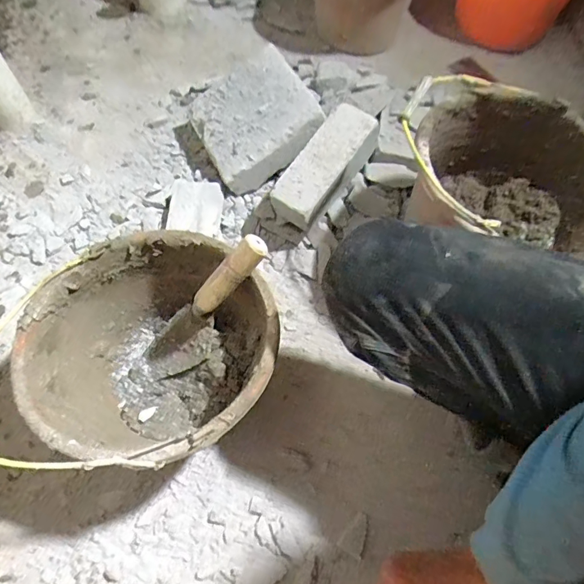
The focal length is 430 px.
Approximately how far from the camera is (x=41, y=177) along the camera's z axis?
2.671 ft

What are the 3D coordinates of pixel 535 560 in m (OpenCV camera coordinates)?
(0.183, 0.202, 0.324)

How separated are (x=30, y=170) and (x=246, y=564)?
0.780 m

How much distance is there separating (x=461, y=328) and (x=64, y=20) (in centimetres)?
121.1

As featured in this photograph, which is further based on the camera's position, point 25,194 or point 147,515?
point 25,194

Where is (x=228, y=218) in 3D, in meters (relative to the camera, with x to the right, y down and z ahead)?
(-0.112, -0.129, 0.757)

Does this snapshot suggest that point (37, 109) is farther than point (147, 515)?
Yes

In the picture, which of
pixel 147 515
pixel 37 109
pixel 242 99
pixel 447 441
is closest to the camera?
pixel 147 515

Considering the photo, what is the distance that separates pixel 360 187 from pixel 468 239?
0.372 metres

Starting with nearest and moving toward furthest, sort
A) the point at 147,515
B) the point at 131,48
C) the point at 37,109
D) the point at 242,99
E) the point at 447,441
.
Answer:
the point at 147,515 → the point at 447,441 → the point at 242,99 → the point at 37,109 → the point at 131,48

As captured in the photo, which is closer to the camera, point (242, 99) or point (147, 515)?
point (147, 515)

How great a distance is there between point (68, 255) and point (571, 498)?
2.470 ft

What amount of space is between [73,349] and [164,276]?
0.476ft

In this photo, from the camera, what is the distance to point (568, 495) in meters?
0.318

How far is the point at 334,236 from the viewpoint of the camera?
72.8 cm

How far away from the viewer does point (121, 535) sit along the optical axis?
54.9 centimetres

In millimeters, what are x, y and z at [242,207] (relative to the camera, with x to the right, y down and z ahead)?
(-88, -150, 768)

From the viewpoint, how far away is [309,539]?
0.566 m

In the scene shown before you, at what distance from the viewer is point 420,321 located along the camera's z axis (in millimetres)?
375

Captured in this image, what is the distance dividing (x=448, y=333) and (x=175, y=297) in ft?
1.327

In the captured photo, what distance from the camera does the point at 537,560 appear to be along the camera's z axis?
322mm

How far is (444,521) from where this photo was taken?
1.897 ft

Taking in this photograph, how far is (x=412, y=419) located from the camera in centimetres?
64.2
